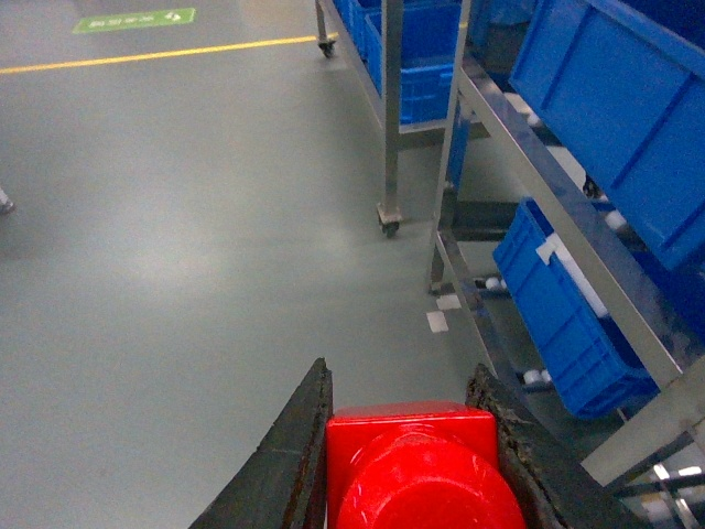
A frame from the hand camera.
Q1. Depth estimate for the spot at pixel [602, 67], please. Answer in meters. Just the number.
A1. 0.543

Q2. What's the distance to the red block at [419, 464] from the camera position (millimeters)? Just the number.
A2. 65

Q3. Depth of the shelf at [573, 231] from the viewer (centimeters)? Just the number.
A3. 53.1

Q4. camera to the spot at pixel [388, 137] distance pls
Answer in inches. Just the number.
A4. 47.1

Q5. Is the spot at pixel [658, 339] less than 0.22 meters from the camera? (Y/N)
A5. N

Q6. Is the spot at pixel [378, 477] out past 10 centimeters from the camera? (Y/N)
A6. N

